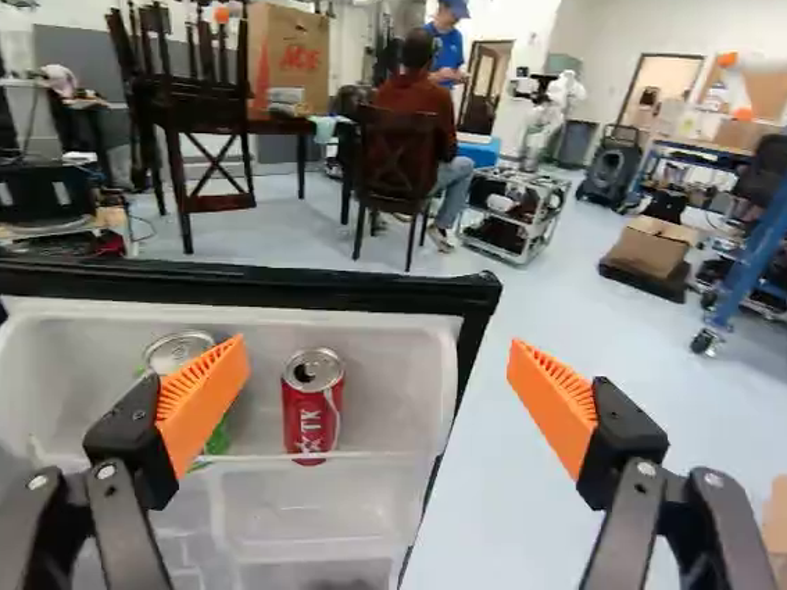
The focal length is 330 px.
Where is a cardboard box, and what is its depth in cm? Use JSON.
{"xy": [653, 250], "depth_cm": 223.9}
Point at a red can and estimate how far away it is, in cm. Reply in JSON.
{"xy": [314, 404], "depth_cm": 27.6}
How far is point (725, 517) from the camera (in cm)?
8.6
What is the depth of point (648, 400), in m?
1.318
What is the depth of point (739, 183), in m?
2.605
